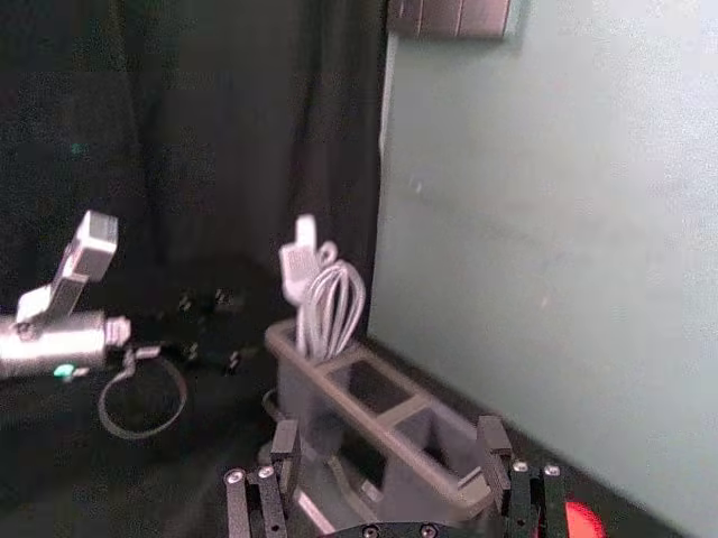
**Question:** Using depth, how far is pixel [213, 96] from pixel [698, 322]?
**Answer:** 0.878 metres.

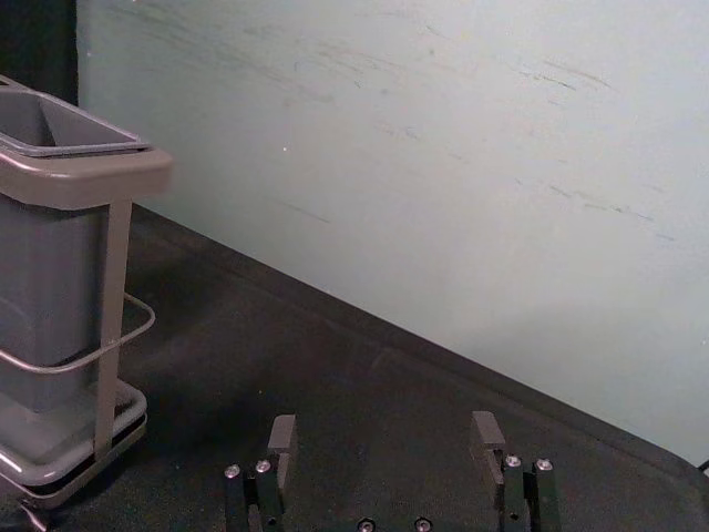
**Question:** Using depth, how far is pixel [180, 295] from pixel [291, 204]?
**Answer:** 0.406 metres.

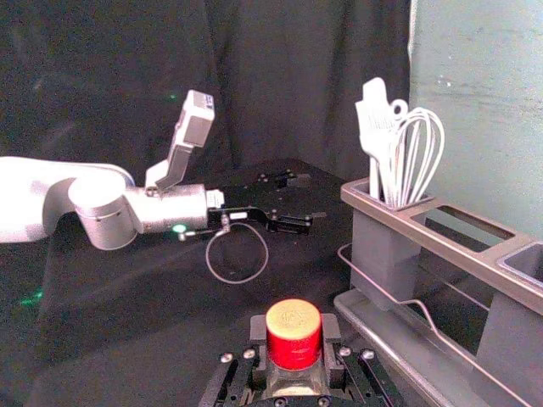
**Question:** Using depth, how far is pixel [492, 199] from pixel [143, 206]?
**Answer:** 0.765 metres.

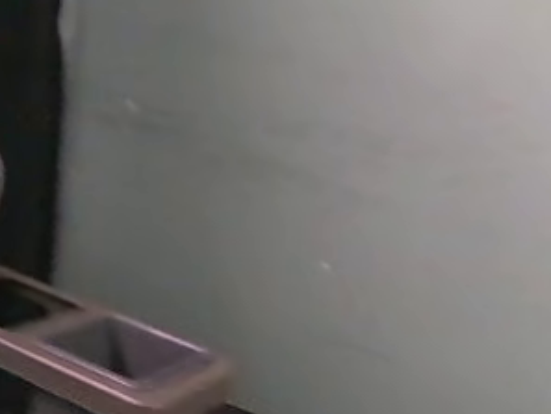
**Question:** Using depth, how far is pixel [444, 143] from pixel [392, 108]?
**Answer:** 0.074 metres.

